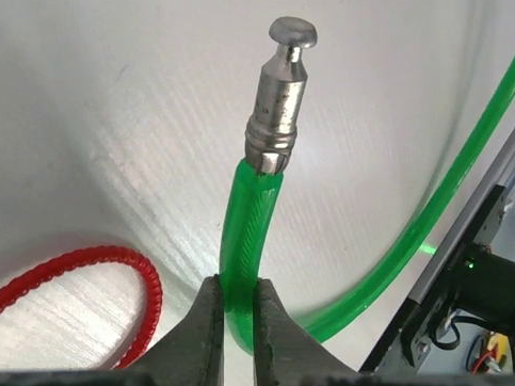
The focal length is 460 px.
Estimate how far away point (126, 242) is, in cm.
14.9
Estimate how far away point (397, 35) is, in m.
0.227
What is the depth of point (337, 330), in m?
0.284
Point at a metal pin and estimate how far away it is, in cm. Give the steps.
Location: (282, 79)
Edge pixels: (262, 172), (295, 18)
Apparent span = √((295 − 262)² + (172 − 18)²) = 157 px
Actual span ≈ 3.4 cm
Depth = focal length × actual span / apparent span = 460 × 3.4 / 157 = 10.0 cm
